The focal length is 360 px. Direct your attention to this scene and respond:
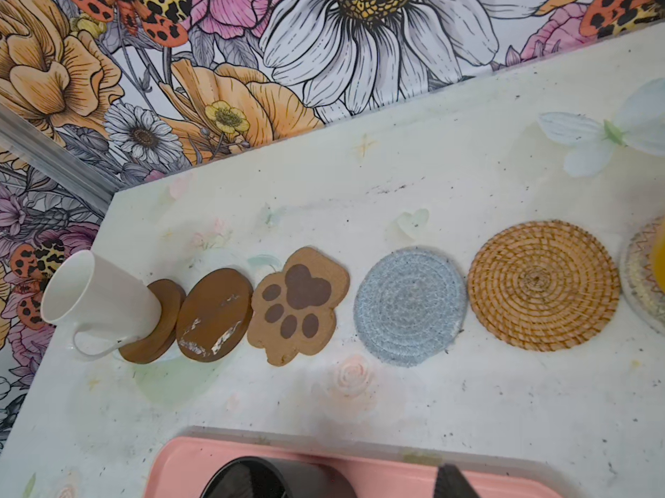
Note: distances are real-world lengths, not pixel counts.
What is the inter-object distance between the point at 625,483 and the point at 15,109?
0.882 meters

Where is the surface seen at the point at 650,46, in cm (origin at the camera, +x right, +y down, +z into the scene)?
(30.1, -17.8, 34.9)

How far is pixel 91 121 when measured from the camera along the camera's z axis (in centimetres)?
61.8

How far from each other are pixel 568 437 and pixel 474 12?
391mm

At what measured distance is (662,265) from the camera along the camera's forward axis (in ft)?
0.750

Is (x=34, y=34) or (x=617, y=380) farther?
(x=34, y=34)

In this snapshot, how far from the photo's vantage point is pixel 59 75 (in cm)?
55.0

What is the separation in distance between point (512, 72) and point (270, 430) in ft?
1.437

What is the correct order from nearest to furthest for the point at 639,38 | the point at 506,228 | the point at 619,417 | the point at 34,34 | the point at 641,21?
the point at 619,417
the point at 506,228
the point at 639,38
the point at 641,21
the point at 34,34

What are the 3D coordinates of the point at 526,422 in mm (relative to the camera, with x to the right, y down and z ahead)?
(141, 118, 247)

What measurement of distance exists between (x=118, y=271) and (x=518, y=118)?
0.465 m

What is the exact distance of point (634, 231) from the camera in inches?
10.91

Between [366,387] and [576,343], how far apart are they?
6.58 inches

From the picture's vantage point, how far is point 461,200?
1.182 ft

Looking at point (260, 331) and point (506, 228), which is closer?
point (506, 228)

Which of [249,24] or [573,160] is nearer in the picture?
[573,160]

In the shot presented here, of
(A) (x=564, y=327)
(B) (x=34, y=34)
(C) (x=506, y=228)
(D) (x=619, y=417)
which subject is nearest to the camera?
(D) (x=619, y=417)

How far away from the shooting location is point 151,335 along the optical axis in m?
0.458

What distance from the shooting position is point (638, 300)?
0.248 m

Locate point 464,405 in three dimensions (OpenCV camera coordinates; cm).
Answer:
(10.3, 11.5, 27.0)

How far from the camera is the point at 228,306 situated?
41.9 cm

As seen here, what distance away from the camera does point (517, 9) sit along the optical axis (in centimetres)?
39.1

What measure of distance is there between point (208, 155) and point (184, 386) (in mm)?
384
